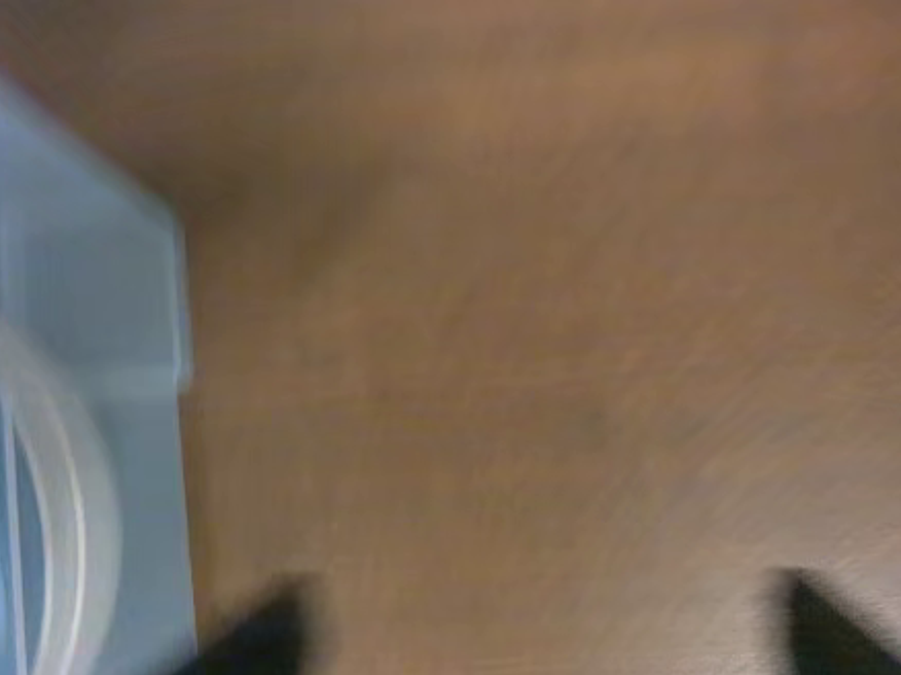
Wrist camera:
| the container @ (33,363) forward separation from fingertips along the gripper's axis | 15.6 cm |
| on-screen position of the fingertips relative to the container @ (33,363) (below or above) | below |
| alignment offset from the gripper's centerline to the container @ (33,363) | left: 19.0 cm and down: 3.3 cm |
